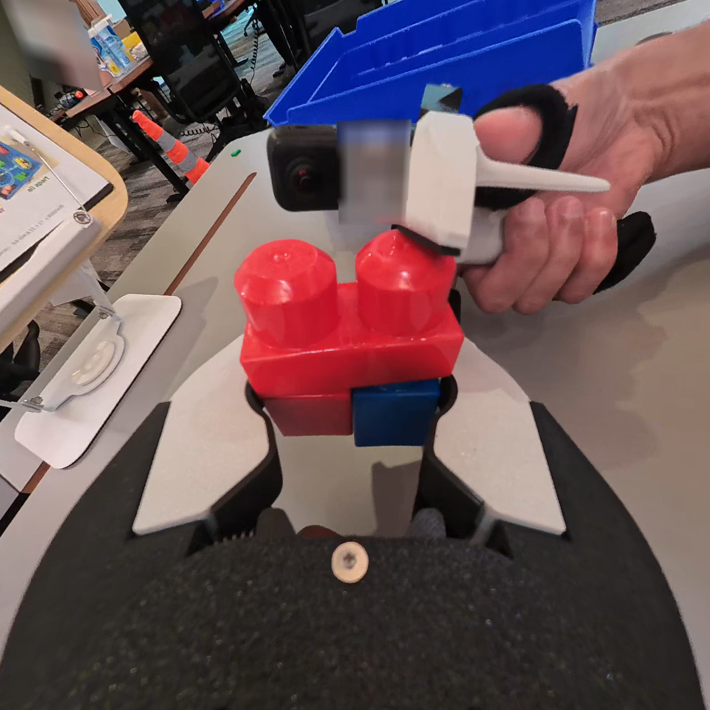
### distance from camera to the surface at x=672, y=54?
Relative to the camera, the surface at x=672, y=54 sits at a depth of 14.1 centimeters.

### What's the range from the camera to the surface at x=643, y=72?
In this image, the depth of the surface at x=643, y=72 is roughly 14.1 centimeters.

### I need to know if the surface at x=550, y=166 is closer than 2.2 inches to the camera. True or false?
False.

